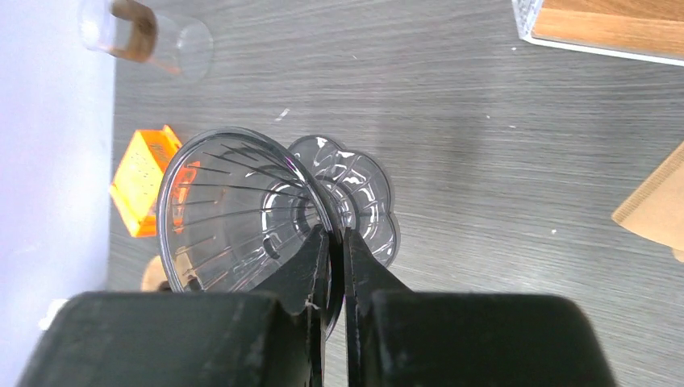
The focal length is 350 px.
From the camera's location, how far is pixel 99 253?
73.2 centimetres

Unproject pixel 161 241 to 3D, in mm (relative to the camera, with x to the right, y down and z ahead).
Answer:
(-91, 24, 174)

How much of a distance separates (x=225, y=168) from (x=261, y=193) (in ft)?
0.082

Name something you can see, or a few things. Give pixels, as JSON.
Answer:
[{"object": "clear dripper", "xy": [234, 210]}]

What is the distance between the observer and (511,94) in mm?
289

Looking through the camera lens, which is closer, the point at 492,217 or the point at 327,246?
the point at 327,246

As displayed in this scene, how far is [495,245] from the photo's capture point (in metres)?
0.300

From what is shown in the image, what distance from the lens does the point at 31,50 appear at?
0.596m

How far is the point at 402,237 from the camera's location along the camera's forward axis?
346 mm

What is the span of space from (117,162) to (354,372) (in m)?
0.729

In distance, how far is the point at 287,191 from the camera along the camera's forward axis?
193 millimetres

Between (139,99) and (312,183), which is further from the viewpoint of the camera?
(139,99)

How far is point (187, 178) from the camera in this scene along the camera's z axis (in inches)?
6.75

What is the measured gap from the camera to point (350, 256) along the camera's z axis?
0.344 feet

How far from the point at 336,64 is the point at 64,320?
380 millimetres

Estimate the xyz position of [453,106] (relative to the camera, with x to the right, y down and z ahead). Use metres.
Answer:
(0.099, -0.080, 0.315)

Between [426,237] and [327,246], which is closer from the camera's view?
[327,246]

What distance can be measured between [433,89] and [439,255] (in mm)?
155
